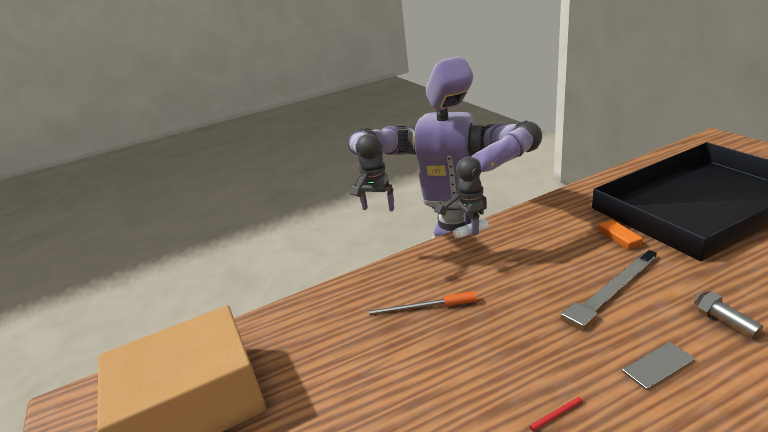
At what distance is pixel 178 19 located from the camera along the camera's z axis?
5.17 m

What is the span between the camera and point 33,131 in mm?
4992

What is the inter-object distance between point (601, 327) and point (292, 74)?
540.0 centimetres

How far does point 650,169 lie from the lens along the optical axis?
161.9cm

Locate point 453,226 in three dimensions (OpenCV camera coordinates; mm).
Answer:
(254, 38, 1837)

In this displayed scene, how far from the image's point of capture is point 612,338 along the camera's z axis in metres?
1.10

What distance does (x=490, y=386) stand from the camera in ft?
3.38

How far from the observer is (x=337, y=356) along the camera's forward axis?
1.16 metres

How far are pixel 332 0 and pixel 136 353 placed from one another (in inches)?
216.58

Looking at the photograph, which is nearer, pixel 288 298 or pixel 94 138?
pixel 288 298

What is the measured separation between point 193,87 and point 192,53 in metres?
0.36

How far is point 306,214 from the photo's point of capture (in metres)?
3.57

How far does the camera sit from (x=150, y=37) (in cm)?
512.5

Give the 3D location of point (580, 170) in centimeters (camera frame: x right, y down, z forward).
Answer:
(128.6, -29.8, 328.7)

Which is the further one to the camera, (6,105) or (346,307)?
(6,105)

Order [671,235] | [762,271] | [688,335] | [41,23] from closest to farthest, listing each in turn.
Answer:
[688,335] < [762,271] < [671,235] < [41,23]

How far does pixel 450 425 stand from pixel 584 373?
0.987 ft

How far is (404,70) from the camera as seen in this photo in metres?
6.57

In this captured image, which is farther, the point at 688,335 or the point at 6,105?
the point at 6,105

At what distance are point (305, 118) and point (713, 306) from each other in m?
4.83

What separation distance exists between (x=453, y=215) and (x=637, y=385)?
94.0 centimetres

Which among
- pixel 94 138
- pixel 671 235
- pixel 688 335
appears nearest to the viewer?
pixel 688 335

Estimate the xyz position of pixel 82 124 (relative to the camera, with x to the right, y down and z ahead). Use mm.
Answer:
(-3098, -940, 5159)
